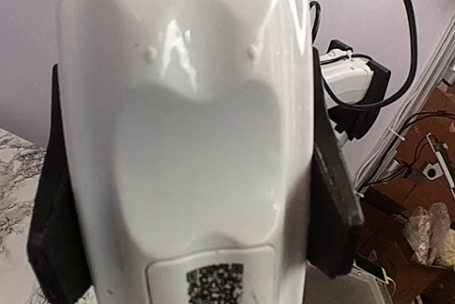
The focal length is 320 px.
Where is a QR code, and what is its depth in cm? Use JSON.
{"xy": [215, 286], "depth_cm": 5.8}
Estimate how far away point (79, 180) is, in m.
0.054
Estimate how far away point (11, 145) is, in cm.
60.3
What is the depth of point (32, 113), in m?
0.670
